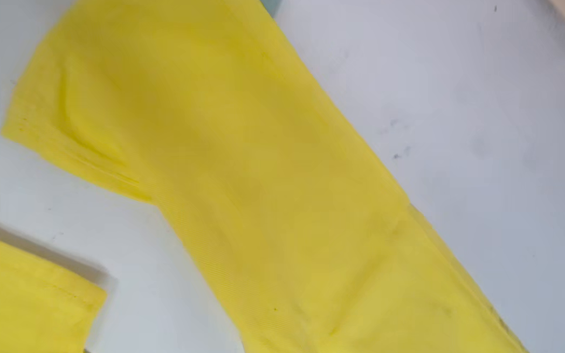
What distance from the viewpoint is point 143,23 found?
0.857 feet

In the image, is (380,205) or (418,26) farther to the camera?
(418,26)

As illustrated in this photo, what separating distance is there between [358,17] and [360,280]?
0.724 feet

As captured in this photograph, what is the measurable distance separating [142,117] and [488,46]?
0.35 meters

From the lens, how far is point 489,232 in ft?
1.26

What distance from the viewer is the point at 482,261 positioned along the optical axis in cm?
37.1

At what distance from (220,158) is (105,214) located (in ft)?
0.31

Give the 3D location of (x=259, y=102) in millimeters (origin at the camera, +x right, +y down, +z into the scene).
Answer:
(-22, -55, 307)

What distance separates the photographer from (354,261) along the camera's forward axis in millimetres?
313

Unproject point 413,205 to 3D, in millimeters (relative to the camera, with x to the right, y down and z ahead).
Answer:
(108, 26, 353)

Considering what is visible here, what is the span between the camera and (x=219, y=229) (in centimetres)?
26.8

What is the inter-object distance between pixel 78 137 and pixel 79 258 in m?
0.08

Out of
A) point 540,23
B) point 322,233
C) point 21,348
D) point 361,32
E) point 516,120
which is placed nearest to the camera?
point 21,348

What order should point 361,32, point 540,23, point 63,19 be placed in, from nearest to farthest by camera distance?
point 63,19, point 361,32, point 540,23

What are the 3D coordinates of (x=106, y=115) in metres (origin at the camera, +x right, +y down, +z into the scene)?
(-0.128, -0.043, 0.248)

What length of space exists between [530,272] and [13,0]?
19.21 inches

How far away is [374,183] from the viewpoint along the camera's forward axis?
0.34 metres

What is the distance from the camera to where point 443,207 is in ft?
1.20

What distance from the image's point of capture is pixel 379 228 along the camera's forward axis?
1.084ft

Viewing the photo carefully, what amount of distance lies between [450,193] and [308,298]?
0.17 metres

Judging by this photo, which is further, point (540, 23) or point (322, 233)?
point (540, 23)

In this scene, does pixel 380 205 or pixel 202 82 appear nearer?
pixel 202 82

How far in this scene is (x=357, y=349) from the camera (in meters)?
0.29
